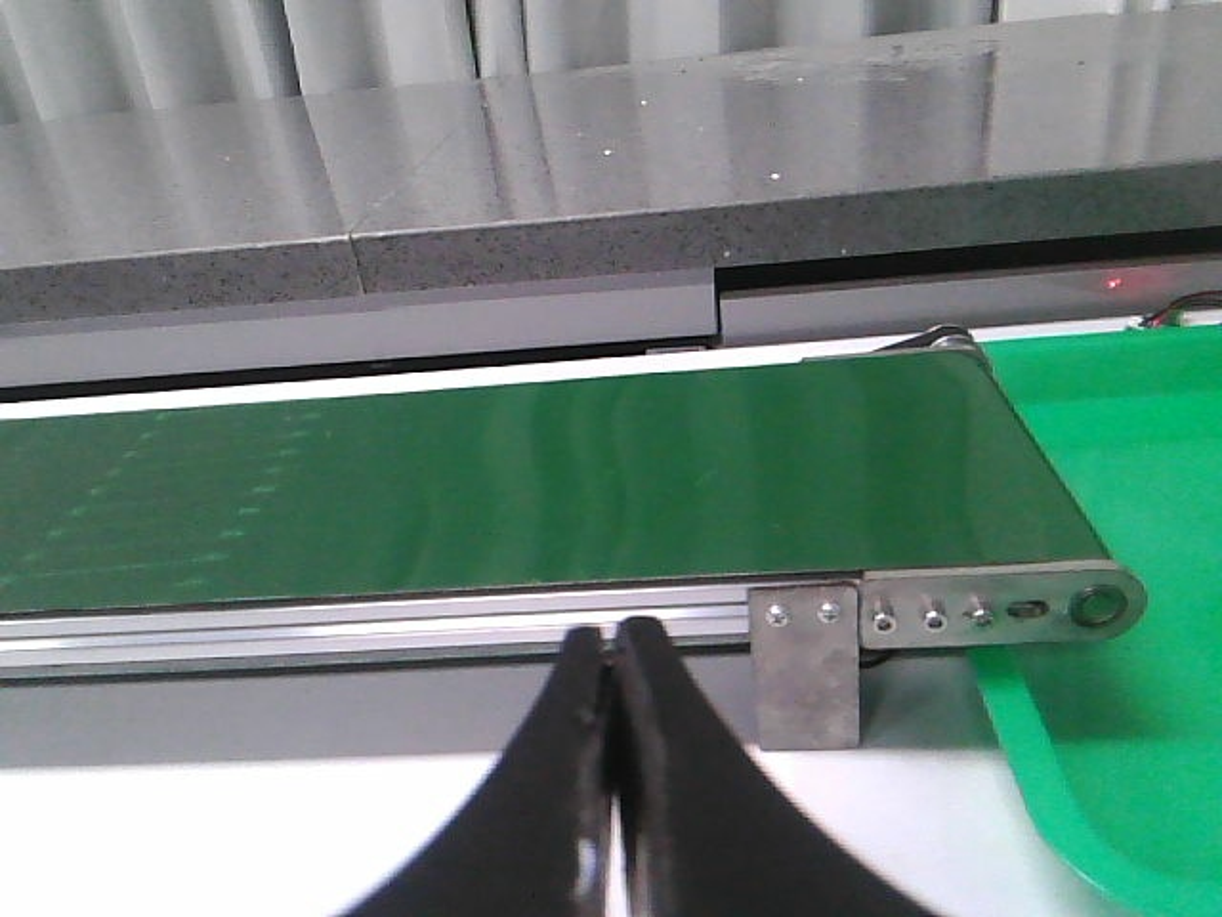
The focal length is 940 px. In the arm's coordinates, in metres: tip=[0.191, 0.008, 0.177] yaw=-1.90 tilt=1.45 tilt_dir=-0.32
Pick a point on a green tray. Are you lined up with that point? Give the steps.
Green tray: at (1117, 495)
Spot straight below the gripper: below the image
Offset right in the image: about 0.210 m
Offset up in the image: about 0.275 m
Image right, in the arm's axes = (cos(yaw), sin(yaw)) = (cos(-1.90), sin(-1.90)) = (-0.323, -0.946)
Image up, in the arm's axes = (-sin(yaw), cos(yaw)) = (0.946, -0.323)
Move = offset right * image right + offset up * image up = 0.210 * (-0.323, -0.946) + 0.275 * (0.946, -0.323) = (0.192, -0.287) m
New position = tip + move = (0.191, 0.008) + (0.192, -0.287) = (0.383, -0.279) m
Length of the move = sqrt(0.192^2 + (-0.287)^2) = 0.345 m
Lined up (within 0.02 m)? 0.345 >= 0.02, so no
